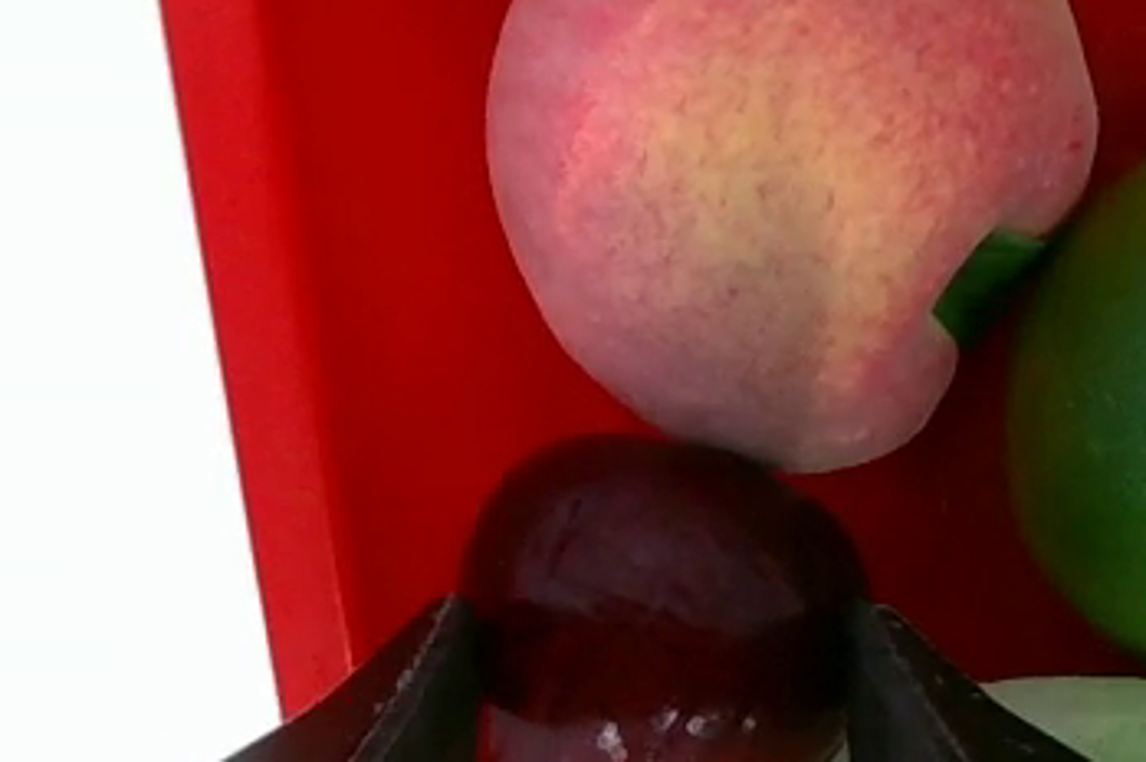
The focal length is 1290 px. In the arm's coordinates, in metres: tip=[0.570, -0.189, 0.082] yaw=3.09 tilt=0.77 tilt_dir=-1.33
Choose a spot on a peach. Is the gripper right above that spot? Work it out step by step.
Peach: at (770, 133)
Where the gripper would land: (674, 637)
Gap right in the picture ≈ 0.010 m
Gap up in the picture ≈ 0.057 m
Picture right, in the arm's axes = (cos(yaw), sin(yaw)) = (cos(3.09), sin(3.09)) = (-0.999, 0.052)
Picture up, in the arm's axes = (-sin(yaw), cos(yaw)) = (-0.052, -0.999)
Move = gap right × picture right + gap up × picture up = 0.010 × (-0.999, 0.052) + 0.057 × (-0.052, -0.999) = (-0.013, -0.056) m
Target = tip + move = (0.570, -0.189) + (-0.013, -0.056) = (0.557, -0.245) m
Distance to move = √((-0.013)² + (-0.056)²) = 0.057 m
Lined up (within 0.02 m)? 0.057 ≥ 0.02, so no
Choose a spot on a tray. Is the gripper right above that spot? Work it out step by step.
Tray: at (277, 165)
Where the gripper would land: (674, 637)
Gap right in the picture ≈ -0.043 m
Gap up in the picture ≈ 0.053 m
Picture right, in the arm's axes = (cos(yaw), sin(yaw)) = (cos(3.09), sin(3.09)) = (-0.999, 0.052)
Picture up, in the arm's axes = (-sin(yaw), cos(yaw)) = (-0.052, -0.999)
Move = gap right × picture right + gap up × picture up = -0.043 × (-0.999, 0.052) + 0.053 × (-0.052, -0.999) = (0.040, -0.055) m
Target = tip + move = (0.570, -0.189) + (0.040, -0.055) = (0.610, -0.244) m
Distance to move = √(0.040² + (-0.055)²) = 0.068 m
Lined up (within 0.02 m)? 0.068 ≥ 0.02, so no
